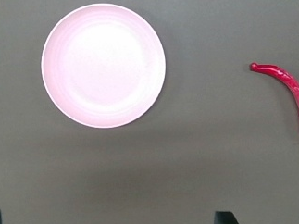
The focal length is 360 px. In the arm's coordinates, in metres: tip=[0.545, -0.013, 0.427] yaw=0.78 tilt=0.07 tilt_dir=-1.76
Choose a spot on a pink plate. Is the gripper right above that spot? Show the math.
Pink plate: at (103, 66)
Where the gripper would land: (139, 89)
Error right in the picture: about -0.060 m
Error up in the picture: about 0.038 m
Picture right, in the arm's axes = (cos(yaw), sin(yaw)) = (cos(0.78), sin(0.78)) = (0.711, 0.703)
Picture up, in the arm's axes = (-sin(yaw), cos(yaw)) = (-0.703, 0.711)
Move = error right * picture right + error up * picture up = -0.060 * (0.711, 0.703) + 0.038 * (-0.703, 0.711) = (-0.069, -0.015) m
New position = tip + move = (0.545, -0.013) + (-0.069, -0.015) = (0.476, -0.028) m
Length of the move = sqrt((-0.069)^2 + (-0.015)^2) = 0.071 m
Lined up (within 0.02 m)? 0.071 >= 0.02, so no
